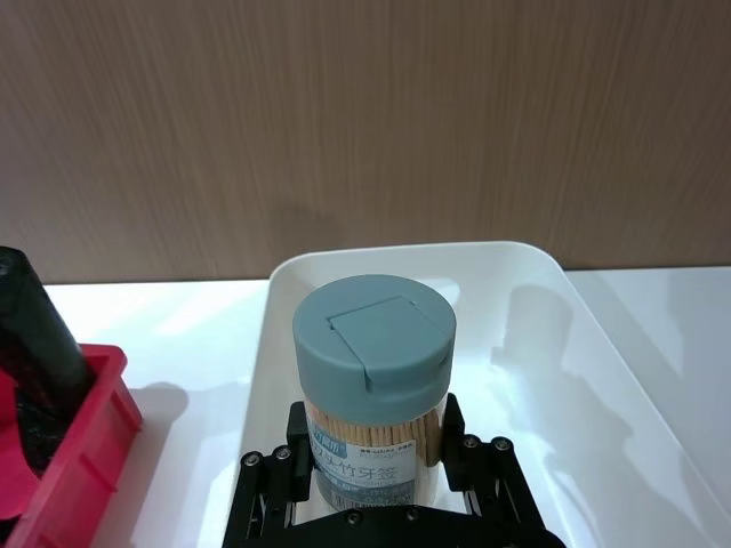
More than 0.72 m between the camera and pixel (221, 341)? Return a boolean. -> False
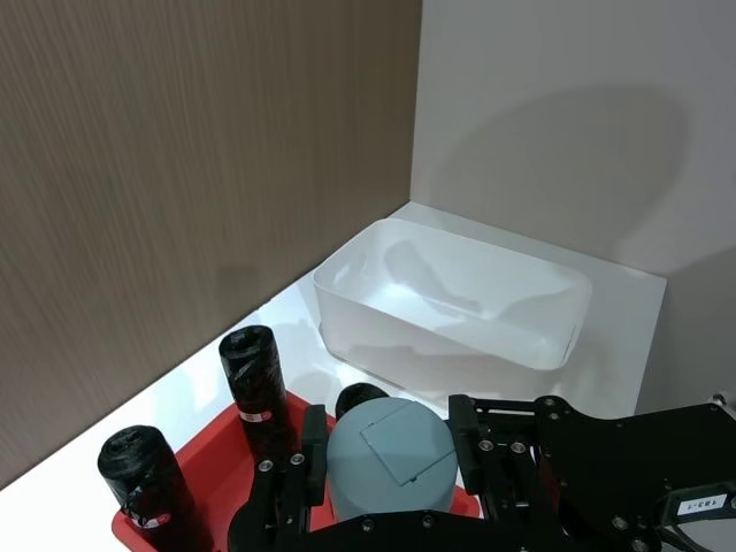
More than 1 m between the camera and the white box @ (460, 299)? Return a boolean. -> False
